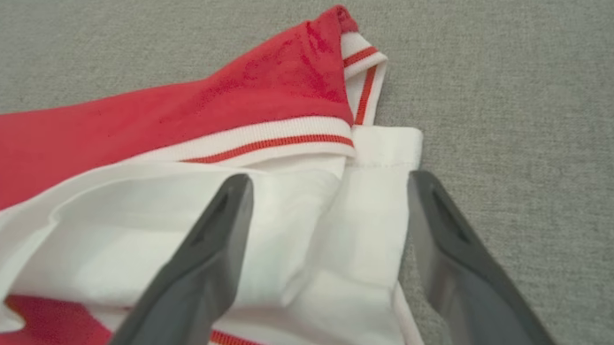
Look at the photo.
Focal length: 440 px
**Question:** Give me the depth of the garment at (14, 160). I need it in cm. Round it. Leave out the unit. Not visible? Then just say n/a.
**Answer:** 19

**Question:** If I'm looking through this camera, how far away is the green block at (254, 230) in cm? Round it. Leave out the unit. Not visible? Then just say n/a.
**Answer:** n/a

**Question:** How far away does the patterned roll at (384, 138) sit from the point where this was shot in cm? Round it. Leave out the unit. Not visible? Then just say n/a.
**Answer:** n/a

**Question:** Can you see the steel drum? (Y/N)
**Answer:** N

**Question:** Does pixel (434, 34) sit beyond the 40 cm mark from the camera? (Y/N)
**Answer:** N

